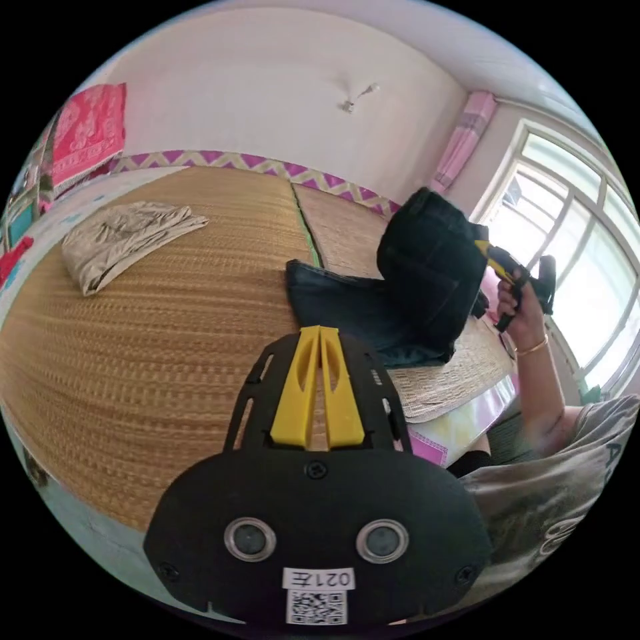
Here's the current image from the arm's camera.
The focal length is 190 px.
Comparing the woven straw mat located at (167,347) and pixel (397,195), the more distant object is pixel (397,195).
Between pixel (305,186) and pixel (254,243), the object deeper in the scene is pixel (305,186).
The depth of pixel (166,243) is 0.37m.
Looking through the camera, pixel (327,181) is about 1.66m away.
Pixel (406,181) lies at roughly 1.72m from the camera.
The direct distance between pixel (254,243) and the woven straw mat located at (167,347) works out to 0.39m.
Straight-line distance, pixel (406,181) to pixel (166,243): 2.49m.
Pixel (333,219) and pixel (305,186) sit about 1.02m from each other.
